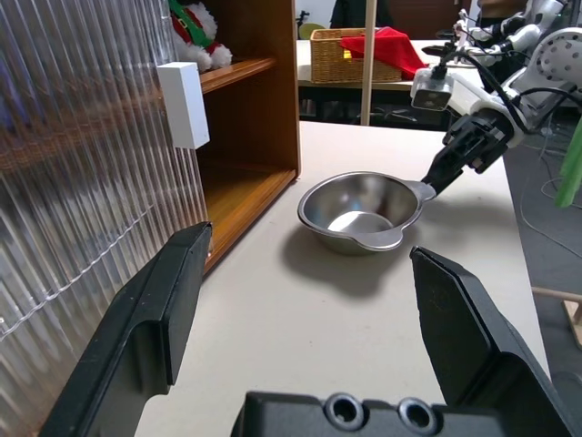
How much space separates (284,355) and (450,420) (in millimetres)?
215

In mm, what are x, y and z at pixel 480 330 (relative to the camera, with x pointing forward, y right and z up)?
(73, 39, -23)

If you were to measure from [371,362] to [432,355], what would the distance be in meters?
0.174

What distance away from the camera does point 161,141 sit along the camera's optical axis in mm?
249

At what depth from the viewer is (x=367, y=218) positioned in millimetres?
404

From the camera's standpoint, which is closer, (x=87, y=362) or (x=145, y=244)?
(x=87, y=362)

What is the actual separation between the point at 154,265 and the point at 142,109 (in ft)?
0.592

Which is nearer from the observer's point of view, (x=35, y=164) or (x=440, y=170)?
(x=35, y=164)

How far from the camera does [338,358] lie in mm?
258

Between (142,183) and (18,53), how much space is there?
0.322 feet

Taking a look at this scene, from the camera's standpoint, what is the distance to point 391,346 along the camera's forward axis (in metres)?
0.263

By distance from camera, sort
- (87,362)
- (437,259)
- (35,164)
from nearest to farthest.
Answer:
(87,362)
(437,259)
(35,164)

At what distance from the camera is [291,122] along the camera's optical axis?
1.459 ft

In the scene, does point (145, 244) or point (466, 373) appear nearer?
point (466, 373)

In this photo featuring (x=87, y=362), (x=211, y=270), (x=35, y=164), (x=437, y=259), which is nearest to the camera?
(x=87, y=362)

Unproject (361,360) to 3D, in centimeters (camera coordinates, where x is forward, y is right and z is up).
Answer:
(25.6, 5.0, -10.1)

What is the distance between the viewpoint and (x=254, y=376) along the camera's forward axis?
0.814 feet

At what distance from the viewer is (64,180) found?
0.191 metres

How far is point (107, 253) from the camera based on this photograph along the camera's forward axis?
22.5cm

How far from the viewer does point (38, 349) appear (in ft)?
0.637

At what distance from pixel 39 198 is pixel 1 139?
3.3cm

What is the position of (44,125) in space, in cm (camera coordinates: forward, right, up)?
(17.5, -12.3, 4.7)

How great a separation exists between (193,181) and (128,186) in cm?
6.3
